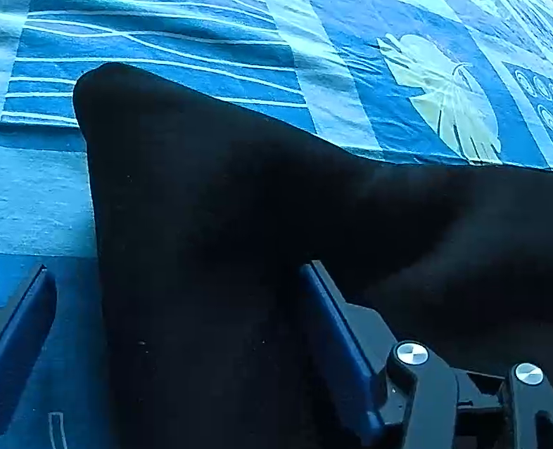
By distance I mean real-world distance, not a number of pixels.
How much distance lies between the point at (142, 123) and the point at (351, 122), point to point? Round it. 14 cm
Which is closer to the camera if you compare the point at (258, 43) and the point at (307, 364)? the point at (307, 364)
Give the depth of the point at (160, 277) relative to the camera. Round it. 11 cm
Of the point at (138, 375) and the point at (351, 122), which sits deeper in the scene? the point at (351, 122)
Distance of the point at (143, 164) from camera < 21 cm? yes
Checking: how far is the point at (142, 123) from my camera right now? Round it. 11 cm
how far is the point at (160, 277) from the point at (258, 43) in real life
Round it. 16 cm
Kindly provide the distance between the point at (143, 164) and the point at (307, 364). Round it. 7 cm
